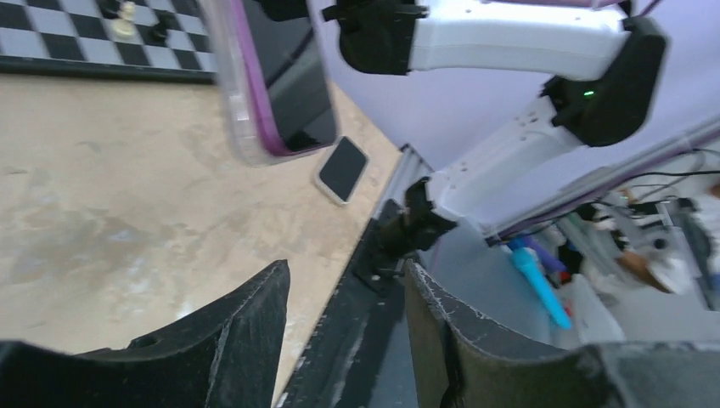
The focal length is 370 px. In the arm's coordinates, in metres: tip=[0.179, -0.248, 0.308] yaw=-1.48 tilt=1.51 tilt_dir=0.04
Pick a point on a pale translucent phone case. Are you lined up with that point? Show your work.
Pale translucent phone case: pixel (228, 94)
Spot straight below the gripper: (154, 385)
Gap right in the image ~ -0.065 m (as if seen from straight overhead; perspective puts the point's pixel right of the landing spot)
Gap up in the image ~ 0.044 m
Image right, in the arm's axes = (cos(yaw), sin(yaw)) = (cos(-1.48), sin(-1.48)) = (0.091, -0.996)
Image up, in the arm's axes = (-sin(yaw), cos(yaw)) = (0.996, 0.091)
Move = gap right * image right + gap up * image up = -0.065 * (0.091, -0.996) + 0.044 * (0.996, 0.091) = (0.038, 0.069) m
Goal = tip + move = (0.179, -0.248) + (0.038, 0.069) = (0.217, -0.179) m
Distance to move = sqrt(0.038**2 + 0.069**2) = 0.079 m
Lined up (within 0.02 m)? 0.079 >= 0.02, so no
